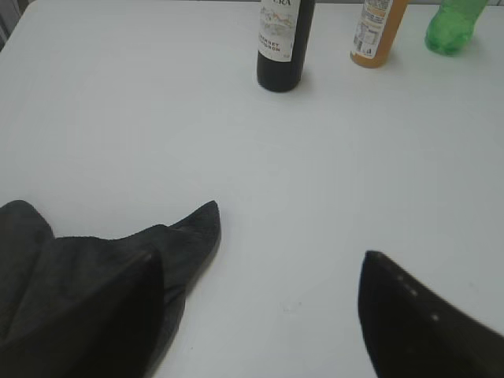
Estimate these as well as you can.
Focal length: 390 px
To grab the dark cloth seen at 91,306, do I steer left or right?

left

